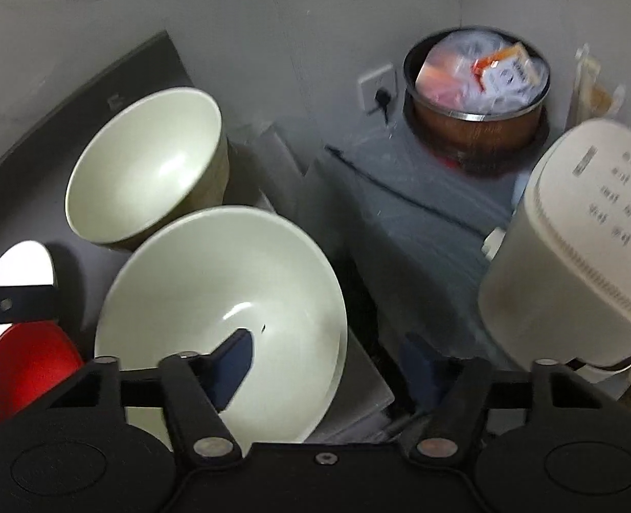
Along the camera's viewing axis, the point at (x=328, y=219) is 28 inches out.
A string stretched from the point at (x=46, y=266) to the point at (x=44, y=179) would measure 8 inches.
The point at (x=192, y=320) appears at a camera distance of 10 inches.
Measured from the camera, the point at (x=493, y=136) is 18 inches away.
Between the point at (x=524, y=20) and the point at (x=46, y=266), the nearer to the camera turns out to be the point at (x=46, y=266).
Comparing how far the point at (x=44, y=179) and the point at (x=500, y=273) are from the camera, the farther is the point at (x=44, y=179).
